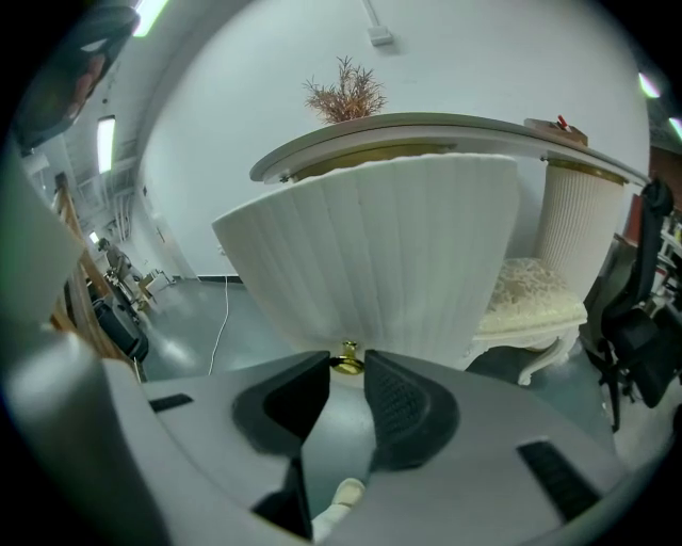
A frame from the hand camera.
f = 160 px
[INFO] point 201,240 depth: 142.5 centimetres
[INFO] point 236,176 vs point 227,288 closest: point 236,176
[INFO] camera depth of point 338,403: 58.2 centimetres
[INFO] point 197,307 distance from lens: 135.7 centimetres
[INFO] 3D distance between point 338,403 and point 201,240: 199.6 centimetres
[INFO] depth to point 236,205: 101.9 centimetres
